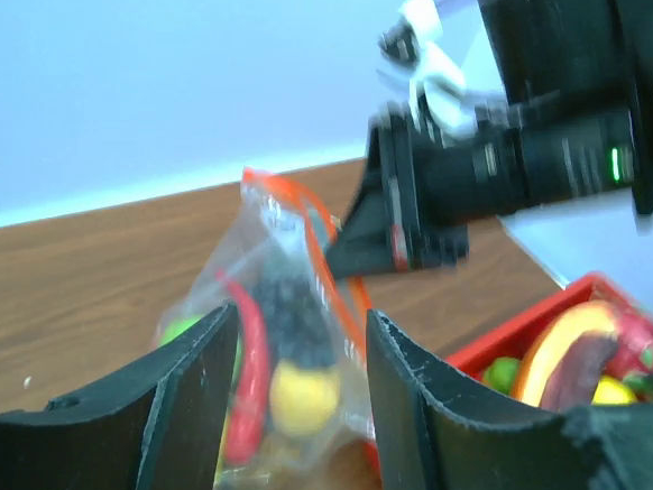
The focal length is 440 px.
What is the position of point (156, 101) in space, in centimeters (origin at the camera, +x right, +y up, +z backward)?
(-20.5, 17.3, -52.4)

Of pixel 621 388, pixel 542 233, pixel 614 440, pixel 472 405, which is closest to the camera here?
pixel 614 440

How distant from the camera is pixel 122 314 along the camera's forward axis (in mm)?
466

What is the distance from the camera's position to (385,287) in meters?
0.589

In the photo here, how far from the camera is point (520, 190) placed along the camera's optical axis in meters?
0.231

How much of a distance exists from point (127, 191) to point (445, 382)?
0.583 m

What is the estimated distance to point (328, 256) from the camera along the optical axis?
0.305 meters

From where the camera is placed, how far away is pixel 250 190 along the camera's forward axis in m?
0.326

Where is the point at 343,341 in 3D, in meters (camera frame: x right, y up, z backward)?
(0.011, -0.062, -0.282)

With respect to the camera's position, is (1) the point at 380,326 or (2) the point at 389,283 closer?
(1) the point at 380,326

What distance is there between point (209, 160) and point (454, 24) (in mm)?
462

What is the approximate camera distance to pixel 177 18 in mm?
472

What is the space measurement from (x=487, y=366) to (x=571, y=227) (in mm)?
356

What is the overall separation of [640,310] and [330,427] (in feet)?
1.469

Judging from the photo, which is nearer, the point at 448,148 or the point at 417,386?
the point at 417,386

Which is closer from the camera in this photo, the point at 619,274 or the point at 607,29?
the point at 607,29

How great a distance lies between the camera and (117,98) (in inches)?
19.48

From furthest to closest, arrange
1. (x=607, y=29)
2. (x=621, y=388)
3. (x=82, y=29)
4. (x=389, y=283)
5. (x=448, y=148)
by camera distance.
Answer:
1. (x=389, y=283)
2. (x=621, y=388)
3. (x=82, y=29)
4. (x=448, y=148)
5. (x=607, y=29)

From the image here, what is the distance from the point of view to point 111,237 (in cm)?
53.5

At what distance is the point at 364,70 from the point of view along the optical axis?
26.84 inches

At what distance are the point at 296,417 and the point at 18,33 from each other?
16.79 inches

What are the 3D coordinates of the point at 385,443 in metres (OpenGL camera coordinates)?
(0.013, -0.045, -0.099)

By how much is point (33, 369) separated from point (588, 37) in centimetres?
49.0
